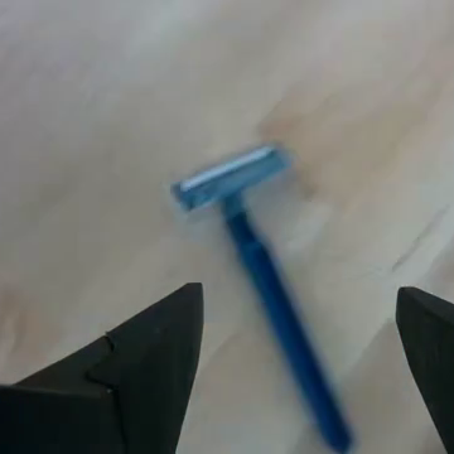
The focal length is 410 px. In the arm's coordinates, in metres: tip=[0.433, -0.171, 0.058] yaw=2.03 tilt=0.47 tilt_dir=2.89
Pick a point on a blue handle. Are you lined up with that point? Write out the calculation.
Blue handle: pixel (256, 257)
Spot straight below the gripper: (266, 288)
Gap right in the picture ≈ -0.003 m
Gap up in the picture ≈ 0.010 m
Picture right, in the arm's axes = (cos(yaw), sin(yaw)) = (cos(2.03), sin(2.03)) = (-0.443, 0.896)
Picture up, in the arm's axes = (-sin(yaw), cos(yaw)) = (-0.896, -0.443)
Move = gap right × picture right + gap up × picture up = -0.003 × (-0.443, 0.896) + 0.010 × (-0.896, -0.443) = (-0.008, -0.007) m
New position = tip + move = (0.433, -0.171) + (-0.008, -0.007) = (0.425, -0.178) m
Length of the move = √((-0.008)² + (-0.007)²) = 0.011 m
Lined up (within 0.02 m)? 0.011 < 0.02, so yes
